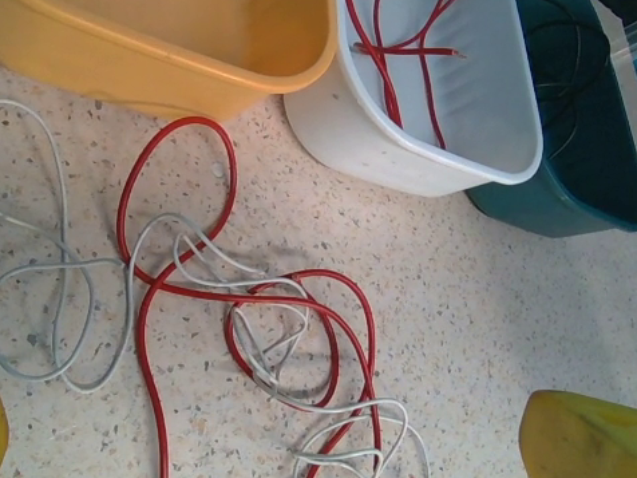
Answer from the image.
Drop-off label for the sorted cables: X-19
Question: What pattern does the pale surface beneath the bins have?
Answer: Small speckles

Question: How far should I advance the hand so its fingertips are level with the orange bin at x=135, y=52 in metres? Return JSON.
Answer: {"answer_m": 0.119}

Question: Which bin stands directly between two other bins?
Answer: The white bin is between the orange bin and the dark teal bin.

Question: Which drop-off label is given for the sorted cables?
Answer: The sorted cables go to X-19.

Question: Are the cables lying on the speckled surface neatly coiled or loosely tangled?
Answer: They are loosely tangled.

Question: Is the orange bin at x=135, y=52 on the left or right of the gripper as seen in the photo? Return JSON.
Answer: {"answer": "left"}

